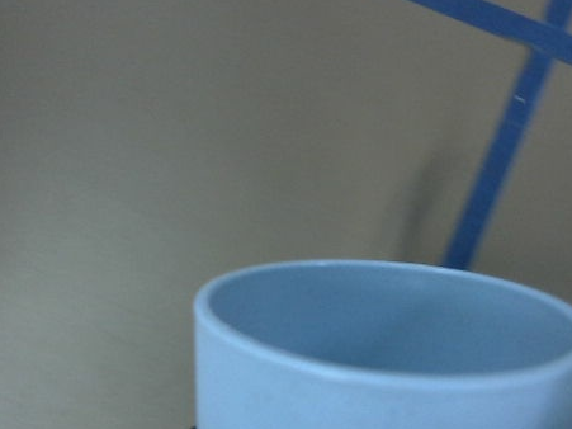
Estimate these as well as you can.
quick check: the spot at pixel (51, 236) or the spot at pixel (313, 343) closer to cam? the spot at pixel (313, 343)
Please determine how far apart the spot at pixel (279, 154) and the spot at pixel (138, 232) are. around 5.8 cm
how far the spot at pixel (313, 343) from the spot at pixel (293, 192) around 6.9 cm
Depth of the spot at pixel (293, 192) from the viewer? around 21.1 cm
what depth is the spot at pixel (279, 154) at around 21.1 cm
How far away from the viewer does the spot at pixel (138, 232) sit? around 21.5 cm
how about the spot at pixel (5, 418), is it farther than 9 cm from the camera yes
How far apart are the spot at pixel (51, 236) and the spot at pixel (184, 359) in real space, point to point? around 6.5 cm
